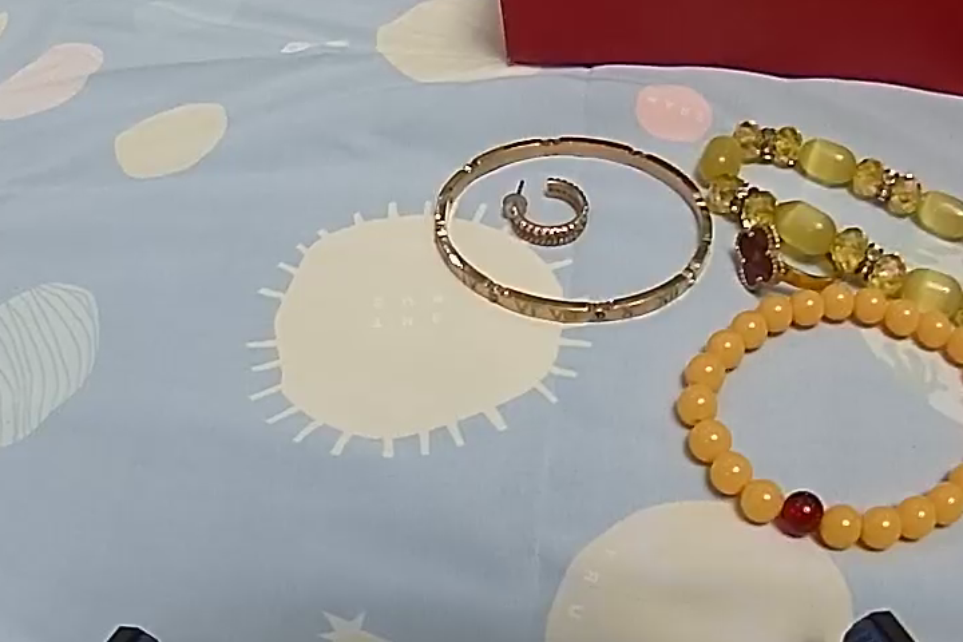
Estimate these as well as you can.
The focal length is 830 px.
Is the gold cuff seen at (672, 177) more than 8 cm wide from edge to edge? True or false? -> False
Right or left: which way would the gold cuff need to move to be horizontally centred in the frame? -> Left
